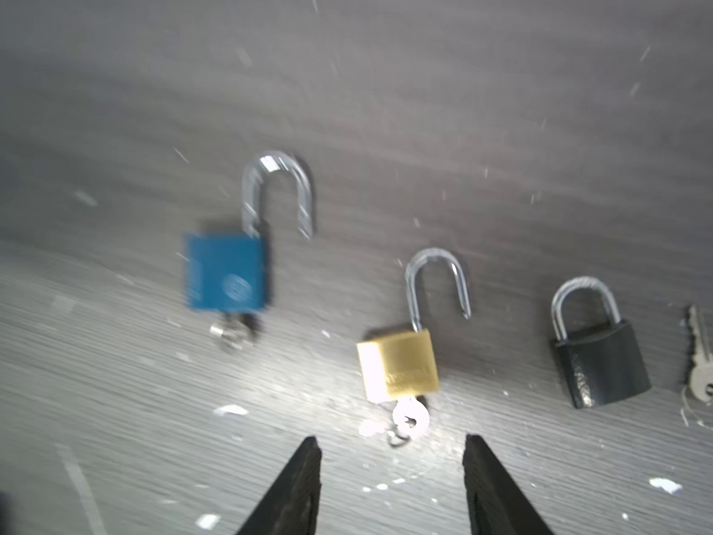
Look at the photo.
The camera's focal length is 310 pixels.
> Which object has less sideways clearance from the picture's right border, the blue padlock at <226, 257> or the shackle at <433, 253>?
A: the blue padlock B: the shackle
B
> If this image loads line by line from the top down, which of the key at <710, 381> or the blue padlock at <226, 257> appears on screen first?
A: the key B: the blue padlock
B
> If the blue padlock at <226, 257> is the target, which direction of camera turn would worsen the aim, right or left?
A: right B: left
A
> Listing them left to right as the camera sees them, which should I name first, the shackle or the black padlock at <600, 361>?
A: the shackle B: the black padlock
A
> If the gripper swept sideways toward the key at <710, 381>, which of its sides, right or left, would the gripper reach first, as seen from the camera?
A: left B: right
A
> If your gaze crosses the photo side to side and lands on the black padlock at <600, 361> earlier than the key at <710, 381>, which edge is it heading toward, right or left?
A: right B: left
A
